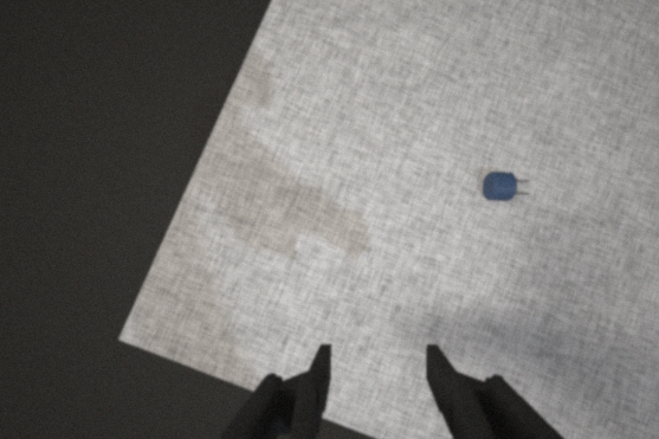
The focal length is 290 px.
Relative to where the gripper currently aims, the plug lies 0.122 m to the right and 0.102 m up.
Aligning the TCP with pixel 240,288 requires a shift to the left.
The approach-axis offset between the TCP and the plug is 0.123 m.
